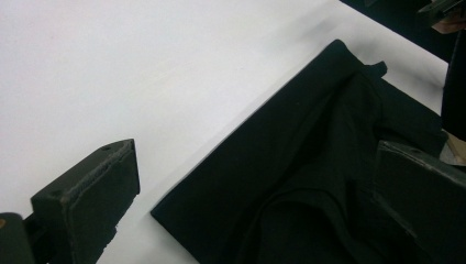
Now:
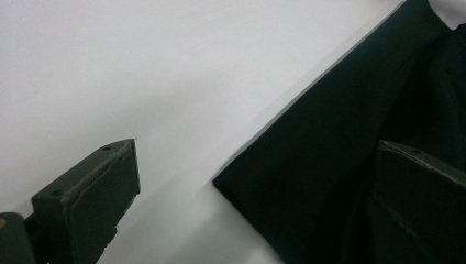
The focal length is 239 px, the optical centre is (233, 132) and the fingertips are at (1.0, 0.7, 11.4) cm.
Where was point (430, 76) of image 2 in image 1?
[333, 112]
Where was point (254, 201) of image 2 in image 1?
[182, 226]
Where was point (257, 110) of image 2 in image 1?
[190, 153]
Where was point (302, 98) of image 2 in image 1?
[226, 140]
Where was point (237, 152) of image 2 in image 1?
[172, 188]
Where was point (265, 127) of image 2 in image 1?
[195, 166]
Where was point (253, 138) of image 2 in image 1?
[184, 176]
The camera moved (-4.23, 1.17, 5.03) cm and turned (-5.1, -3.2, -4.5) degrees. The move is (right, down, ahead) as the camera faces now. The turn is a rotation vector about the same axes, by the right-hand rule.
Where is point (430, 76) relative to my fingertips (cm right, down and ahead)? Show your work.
Match in image 1: (333, 112)
Lens distortion: small
Without the rotation = (333, 112) rotated by (5.1, 3.2, 4.5) degrees = (352, 98)
Disparity in x = 352 - 430 = -78 px
Pixels from centre = 352 - 233 = 119 px
Depth = (focal length × move right - pixels from centre × move ahead) / disparity = (239 × (-4.23) - 119 × 5.03) / (-78) = (-1010.97 - 598.57) / (-78) = -1609.54 / (-78) = 20.6 cm
Right of the camera ≈ 17.2 cm
Down from the camera ≈ -4.9 cm
From the fingertips = (right, down, depth) - fingertips = (17.2, -4.9, 20.6) - (1.0, 0.7, 11.4) = (16.2, -5.6, 9.2) cm
If I closed now, would that point be between the fingertips? no
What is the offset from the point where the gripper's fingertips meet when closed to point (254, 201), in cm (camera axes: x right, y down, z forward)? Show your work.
Match in image 1: (182, 226)
Lens distortion: small
Without the rotation = (182, 226) rotated by (5.1, 3.2, 4.5) degrees = (191, 198)
Disparity in x = 191 - 254 = -63 px
Pixels from centre = 191 - 233 = -42 px
Depth = (focal length × move right - pixels from centre × move ahead) / disparity = (239 × (-4.23) - (-42) × 5.03) / (-63) = (-1010.97 - (-211.26)) / (-63) = -799.71 / (-63) = 12.7 cm
Right of the camera = (x - centre x) × depth / focal length = (254 - 233) × 12.7 / 239 = 1.1 cm
Down from the camera = (y - centre y) × depth / focal length = (201 - 132) × 12.7 / 239 = 3.7 cm
From the fingertips = (right, down, depth) - fingertips = (1.1, 3.7, 12.7) - (1.0, 0.7, 11.4) = (0.1, 3.0, 1.3) cm
If I closed now, would that point be between the fingertips? no
